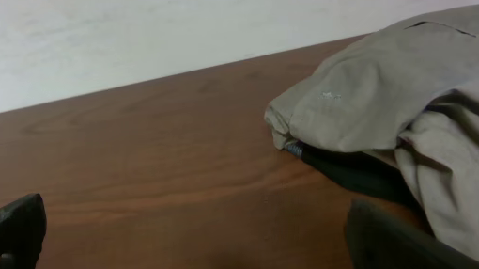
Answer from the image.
the grey garment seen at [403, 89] lateral side relative to the gripper: Right.
the grey garment camera distance: 0.210 m.
